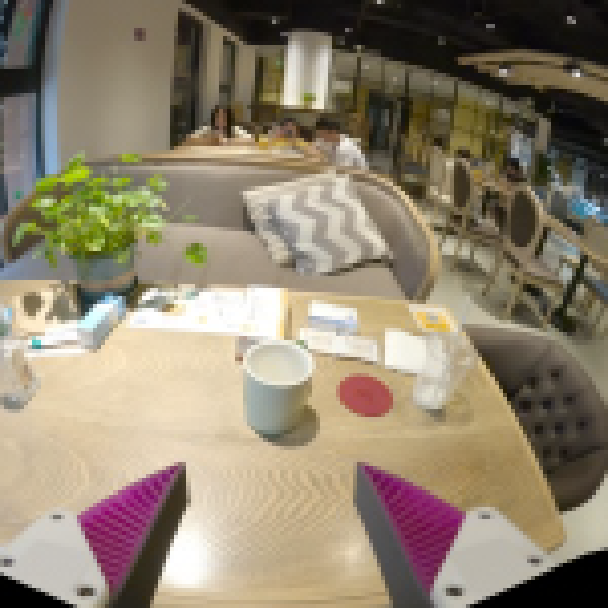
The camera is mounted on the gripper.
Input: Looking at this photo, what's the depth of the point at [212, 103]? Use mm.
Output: 4097
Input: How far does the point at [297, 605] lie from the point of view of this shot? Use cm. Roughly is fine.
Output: 25
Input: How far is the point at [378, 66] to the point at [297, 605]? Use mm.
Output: 6677
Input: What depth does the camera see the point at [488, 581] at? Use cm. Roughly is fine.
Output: 6
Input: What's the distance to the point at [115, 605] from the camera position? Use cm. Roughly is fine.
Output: 5
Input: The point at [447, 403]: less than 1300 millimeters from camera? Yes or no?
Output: Yes.
